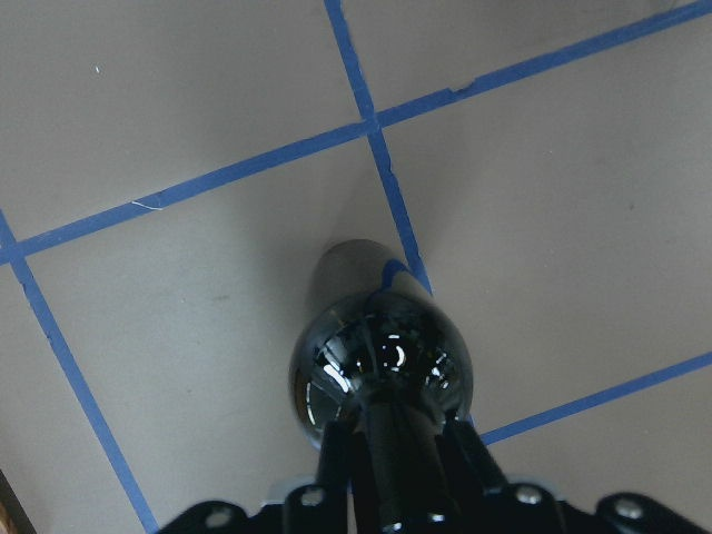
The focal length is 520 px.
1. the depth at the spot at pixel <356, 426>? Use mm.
156 millimeters
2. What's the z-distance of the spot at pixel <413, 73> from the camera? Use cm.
31.9 centimeters
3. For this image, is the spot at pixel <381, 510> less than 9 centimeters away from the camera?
No
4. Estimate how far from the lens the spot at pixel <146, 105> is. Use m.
0.310 meters
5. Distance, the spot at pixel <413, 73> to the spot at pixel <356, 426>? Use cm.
23.7 centimeters
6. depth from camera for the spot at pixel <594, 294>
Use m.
0.360 meters
